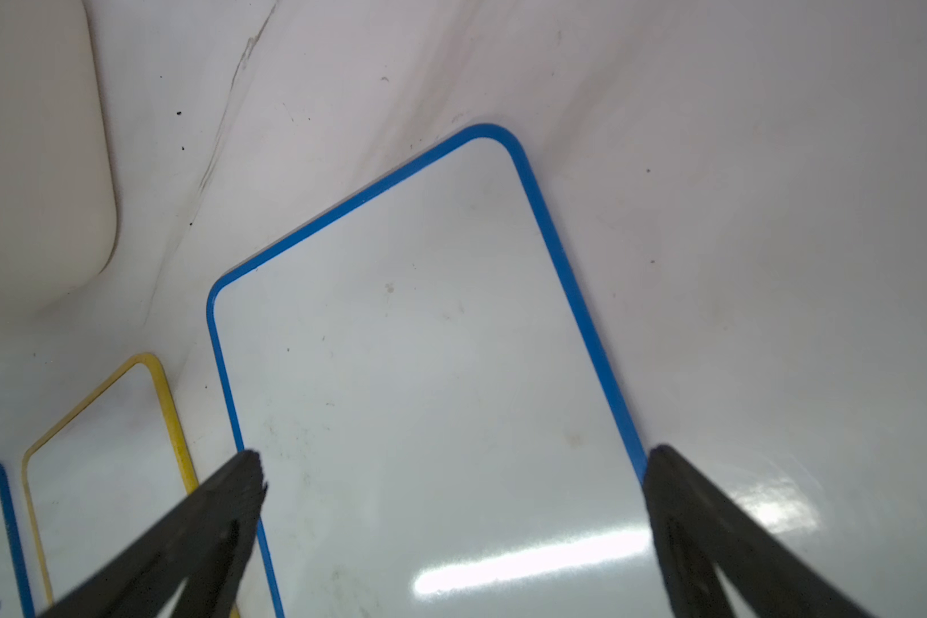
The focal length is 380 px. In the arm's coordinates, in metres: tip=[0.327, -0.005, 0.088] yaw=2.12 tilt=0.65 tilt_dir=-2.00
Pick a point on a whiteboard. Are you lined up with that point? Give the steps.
Whiteboard: pixel (424, 400)
Where the gripper would land if it went straight down: (525, 399)
Offset right in the picture ≈ -0.050 m
Offset up in the picture ≈ -0.006 m
Picture right, in the arm's axes = (cos(yaw), sin(yaw)) = (cos(2.12), sin(2.12)) = (-0.522, 0.853)
Picture up, in the arm's axes = (-sin(yaw), cos(yaw)) = (-0.853, -0.522)
Move = offset right × picture right + offset up × picture up = -0.050 × (-0.522, 0.853) + (-0.006) × (-0.853, -0.522) = (0.031, -0.040) m
Goal = tip + move = (0.327, -0.005) + (0.031, -0.040) = (0.358, -0.045) m
Length of the move = √(0.031² + (-0.040)²) = 0.051 m
Lined up (within 0.02 m)? 0.051 ≥ 0.02, so no
